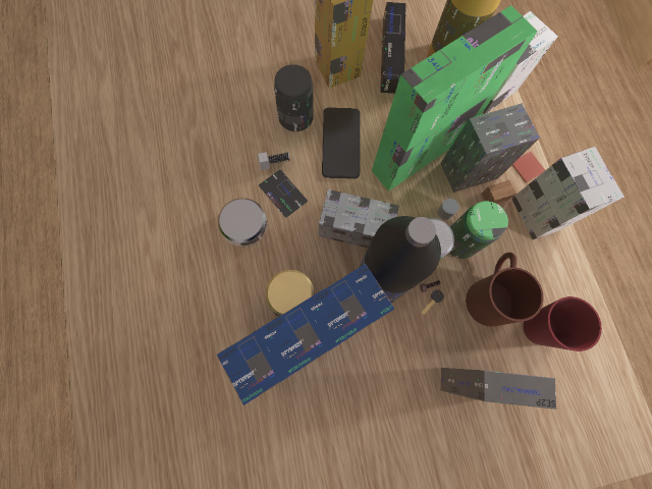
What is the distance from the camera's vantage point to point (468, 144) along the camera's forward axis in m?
0.687

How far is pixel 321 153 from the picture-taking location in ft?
2.658

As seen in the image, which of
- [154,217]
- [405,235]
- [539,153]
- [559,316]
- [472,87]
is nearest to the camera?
[405,235]

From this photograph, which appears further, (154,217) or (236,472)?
(154,217)

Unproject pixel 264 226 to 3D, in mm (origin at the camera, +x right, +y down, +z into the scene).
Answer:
(-110, -32, 735)

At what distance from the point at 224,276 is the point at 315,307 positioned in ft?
1.122

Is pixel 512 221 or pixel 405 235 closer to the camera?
pixel 405 235

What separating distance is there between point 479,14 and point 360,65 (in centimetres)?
23.0

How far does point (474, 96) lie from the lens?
2.040ft

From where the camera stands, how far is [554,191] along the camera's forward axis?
0.673m

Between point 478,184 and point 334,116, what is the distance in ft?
1.028

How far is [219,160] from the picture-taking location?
31.50 inches

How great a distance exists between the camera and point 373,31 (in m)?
0.893

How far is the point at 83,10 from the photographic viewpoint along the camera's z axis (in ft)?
2.906

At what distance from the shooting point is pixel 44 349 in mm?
1421

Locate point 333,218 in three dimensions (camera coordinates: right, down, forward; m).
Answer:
(0.013, -0.044, 0.696)

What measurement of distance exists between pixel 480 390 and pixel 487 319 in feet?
0.590
